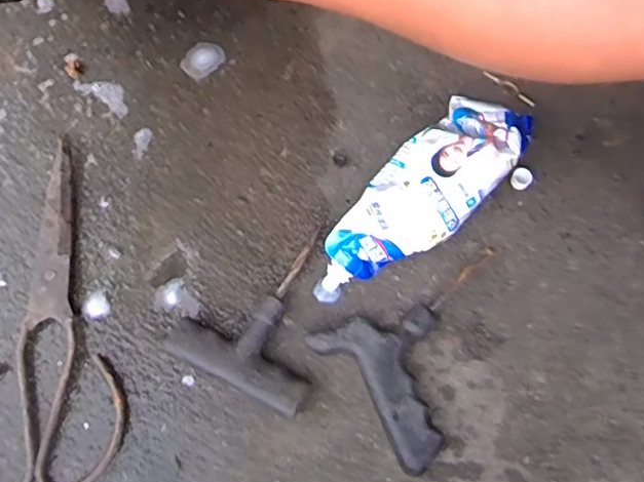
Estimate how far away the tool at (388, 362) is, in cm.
38.7
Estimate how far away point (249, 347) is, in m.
0.397
